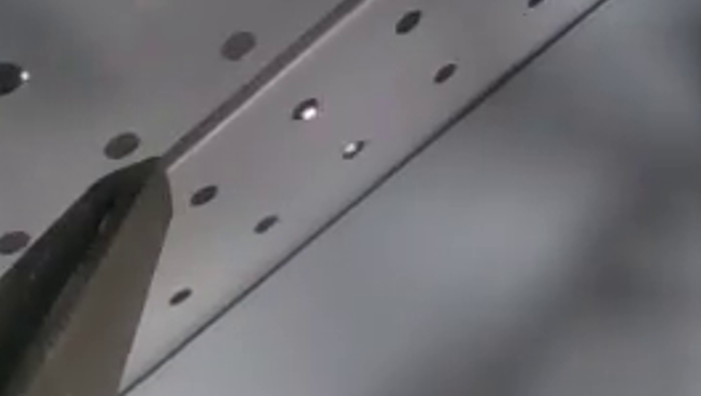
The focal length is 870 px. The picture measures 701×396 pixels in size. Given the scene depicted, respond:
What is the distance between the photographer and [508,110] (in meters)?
0.19

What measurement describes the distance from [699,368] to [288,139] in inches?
3.59

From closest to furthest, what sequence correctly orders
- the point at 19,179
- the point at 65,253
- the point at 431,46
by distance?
the point at 65,253
the point at 19,179
the point at 431,46

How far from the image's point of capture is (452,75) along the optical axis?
0.18 meters

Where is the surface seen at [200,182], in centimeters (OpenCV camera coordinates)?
(-2.7, -0.3, 16.5)

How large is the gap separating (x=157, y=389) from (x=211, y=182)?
0.06m

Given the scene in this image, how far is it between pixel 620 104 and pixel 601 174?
0.02 m

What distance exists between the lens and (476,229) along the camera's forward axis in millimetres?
188

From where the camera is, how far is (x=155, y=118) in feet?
0.48

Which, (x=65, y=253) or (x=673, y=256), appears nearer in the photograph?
(x=65, y=253)

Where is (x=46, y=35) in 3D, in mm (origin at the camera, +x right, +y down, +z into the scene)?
(-41, -22, 125)

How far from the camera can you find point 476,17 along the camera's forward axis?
171 mm

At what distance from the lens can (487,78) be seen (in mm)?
189

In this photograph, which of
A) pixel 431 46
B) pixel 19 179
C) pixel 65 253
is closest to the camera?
pixel 65 253

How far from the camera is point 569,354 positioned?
0.17 metres

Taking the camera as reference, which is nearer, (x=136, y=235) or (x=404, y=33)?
(x=136, y=235)

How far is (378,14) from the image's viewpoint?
155 mm

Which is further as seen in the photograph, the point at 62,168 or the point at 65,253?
the point at 62,168

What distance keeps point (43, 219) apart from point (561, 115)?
0.347 ft

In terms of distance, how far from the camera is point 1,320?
0.10 m

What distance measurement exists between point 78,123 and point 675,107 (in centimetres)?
11.7

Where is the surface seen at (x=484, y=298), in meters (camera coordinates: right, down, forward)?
(0.029, 0.021, 0.183)
